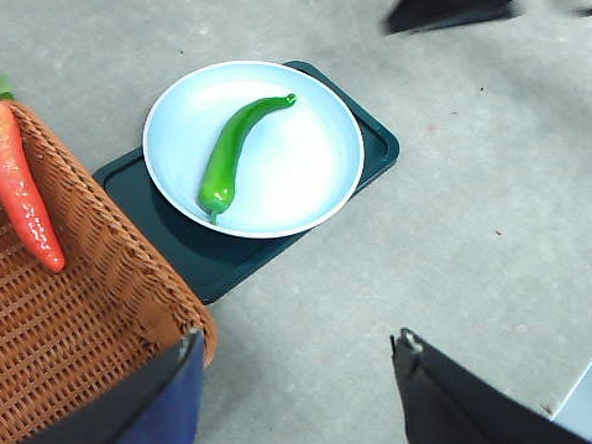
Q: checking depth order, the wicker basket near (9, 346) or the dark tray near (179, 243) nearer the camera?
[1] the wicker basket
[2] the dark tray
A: [1] the wicker basket
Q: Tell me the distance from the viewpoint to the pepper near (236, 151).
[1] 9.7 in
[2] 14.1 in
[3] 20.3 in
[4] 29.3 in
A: [3] 20.3 in
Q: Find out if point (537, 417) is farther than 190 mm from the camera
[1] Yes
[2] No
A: [2] No
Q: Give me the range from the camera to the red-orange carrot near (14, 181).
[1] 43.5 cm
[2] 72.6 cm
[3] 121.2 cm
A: [1] 43.5 cm
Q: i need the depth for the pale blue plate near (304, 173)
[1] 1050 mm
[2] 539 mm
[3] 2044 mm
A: [2] 539 mm
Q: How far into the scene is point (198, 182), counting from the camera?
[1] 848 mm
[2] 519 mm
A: [2] 519 mm
